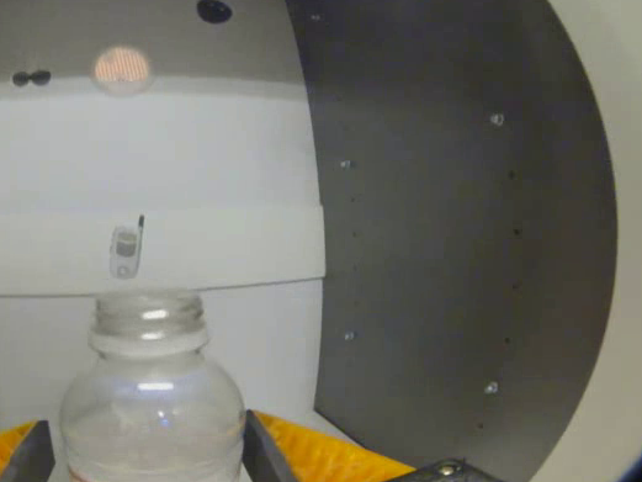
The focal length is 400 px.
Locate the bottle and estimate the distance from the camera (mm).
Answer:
(154, 455), 104 mm

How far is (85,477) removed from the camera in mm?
100

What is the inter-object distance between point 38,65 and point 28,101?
0.05 m

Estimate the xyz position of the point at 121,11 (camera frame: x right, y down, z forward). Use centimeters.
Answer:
(-18.2, -27.8, 31.0)

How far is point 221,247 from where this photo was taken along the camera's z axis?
366 mm

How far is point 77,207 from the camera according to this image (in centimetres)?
30.3

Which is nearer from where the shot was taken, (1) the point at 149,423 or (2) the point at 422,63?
(1) the point at 149,423

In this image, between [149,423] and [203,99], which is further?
[203,99]

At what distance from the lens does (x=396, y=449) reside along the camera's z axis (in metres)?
0.29

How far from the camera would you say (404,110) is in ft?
0.92

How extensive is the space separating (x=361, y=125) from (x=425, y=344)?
0.20 metres

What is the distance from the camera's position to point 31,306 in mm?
287

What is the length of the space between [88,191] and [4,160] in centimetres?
9.2

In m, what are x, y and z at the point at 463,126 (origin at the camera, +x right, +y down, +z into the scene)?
(0.099, -0.076, 0.235)

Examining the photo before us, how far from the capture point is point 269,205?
0.39 m

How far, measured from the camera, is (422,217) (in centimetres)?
28.3

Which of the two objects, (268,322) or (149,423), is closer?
(149,423)

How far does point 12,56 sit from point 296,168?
1.063ft
